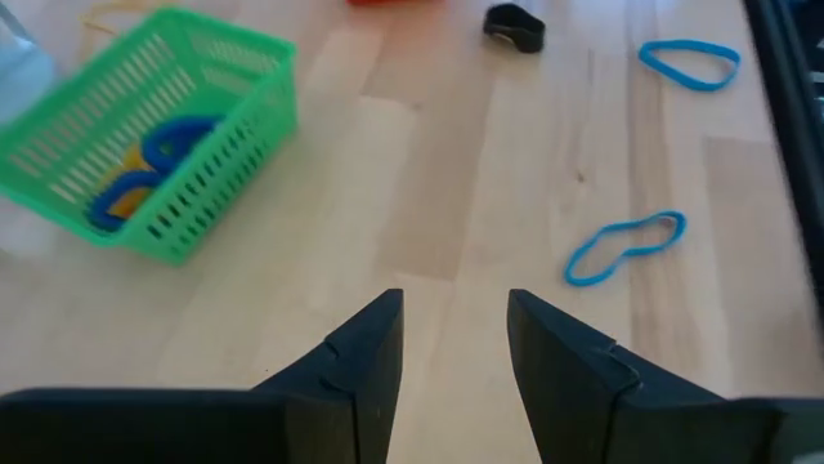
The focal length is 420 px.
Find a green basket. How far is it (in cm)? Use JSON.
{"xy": [189, 65], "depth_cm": 29.5}
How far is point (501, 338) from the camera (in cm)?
21.5
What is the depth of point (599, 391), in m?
0.06
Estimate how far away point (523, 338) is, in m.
0.09
